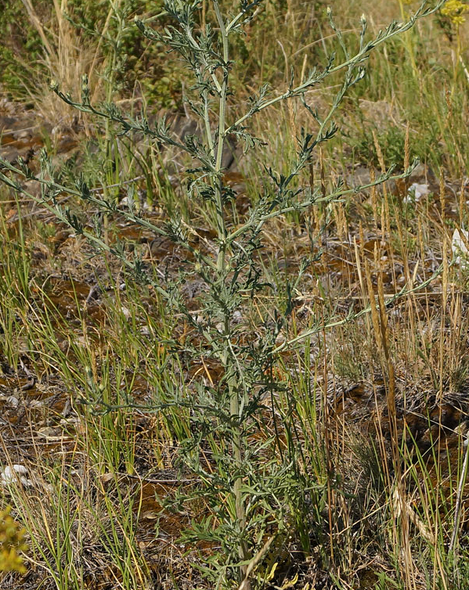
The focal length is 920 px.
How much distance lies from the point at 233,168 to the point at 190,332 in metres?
1.05

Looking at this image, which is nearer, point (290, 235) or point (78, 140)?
point (290, 235)

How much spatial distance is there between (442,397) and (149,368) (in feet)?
2.14

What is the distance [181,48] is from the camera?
1488 mm

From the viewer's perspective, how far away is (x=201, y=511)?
187cm

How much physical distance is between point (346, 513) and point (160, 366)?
1.71 feet

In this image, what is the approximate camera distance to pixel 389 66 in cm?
327

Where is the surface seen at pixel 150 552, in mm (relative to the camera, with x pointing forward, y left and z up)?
(1817, 162, -491)

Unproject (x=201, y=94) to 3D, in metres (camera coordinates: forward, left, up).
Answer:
(1.52, 0.05, 0.33)

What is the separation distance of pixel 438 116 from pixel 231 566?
182cm

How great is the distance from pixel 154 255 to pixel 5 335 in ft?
1.85

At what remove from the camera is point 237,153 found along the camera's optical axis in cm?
309

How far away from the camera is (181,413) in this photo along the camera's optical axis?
2067mm

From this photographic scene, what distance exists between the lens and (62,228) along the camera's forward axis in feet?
9.56

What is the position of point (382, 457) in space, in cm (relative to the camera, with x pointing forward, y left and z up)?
(191, -30, -32)

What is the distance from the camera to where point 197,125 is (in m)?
3.43

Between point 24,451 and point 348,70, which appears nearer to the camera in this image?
point 348,70

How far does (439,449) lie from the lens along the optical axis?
6.58 ft

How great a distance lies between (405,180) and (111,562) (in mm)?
1663

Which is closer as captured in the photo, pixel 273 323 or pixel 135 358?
pixel 273 323

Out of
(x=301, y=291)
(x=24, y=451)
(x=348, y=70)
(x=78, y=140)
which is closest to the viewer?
(x=348, y=70)

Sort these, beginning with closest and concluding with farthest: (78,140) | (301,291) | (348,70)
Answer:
(348,70)
(301,291)
(78,140)

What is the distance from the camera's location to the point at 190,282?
2.60 m
